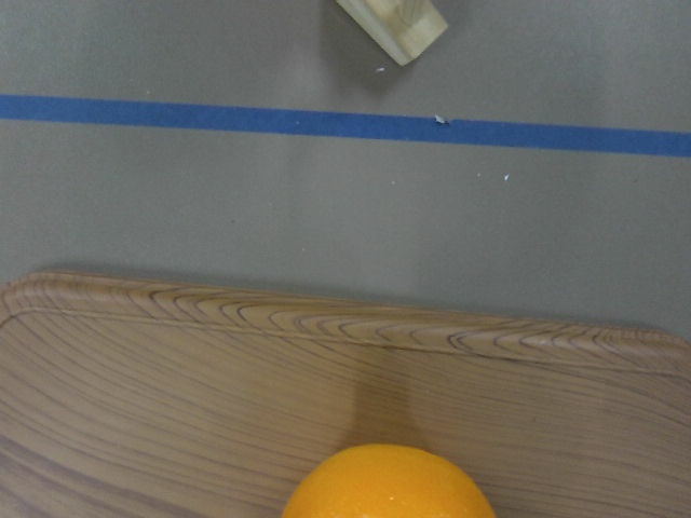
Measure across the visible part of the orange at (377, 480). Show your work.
Physical size ≈ 5.7 cm
Edge pixels: (302, 480), (472, 480)
Size in the image = 472 - 302 = 170 px
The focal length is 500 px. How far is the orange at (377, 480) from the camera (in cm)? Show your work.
Depth = focal length × physical size / size in the image = 500 × 5.7 / 170 = 16.8 cm
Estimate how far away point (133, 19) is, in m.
0.204
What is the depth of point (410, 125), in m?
0.206
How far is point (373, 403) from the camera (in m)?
0.192
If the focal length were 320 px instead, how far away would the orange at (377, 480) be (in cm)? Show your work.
Depth = focal length × physical size / size in the image = 320 × 5.7 / 170 = 10.7 cm
